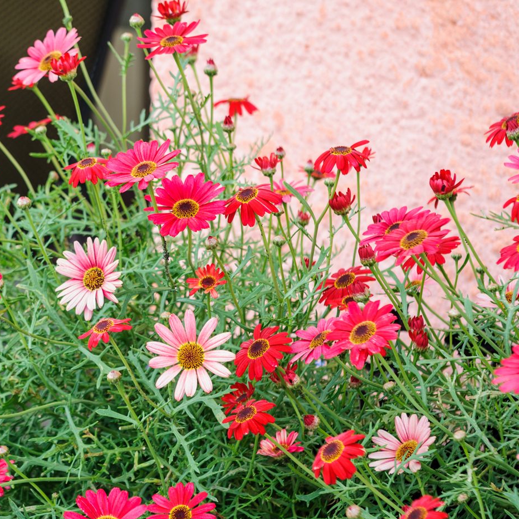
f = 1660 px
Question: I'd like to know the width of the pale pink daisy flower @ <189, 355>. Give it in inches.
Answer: 2.1

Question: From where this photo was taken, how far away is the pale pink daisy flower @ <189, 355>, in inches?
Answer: 39.9

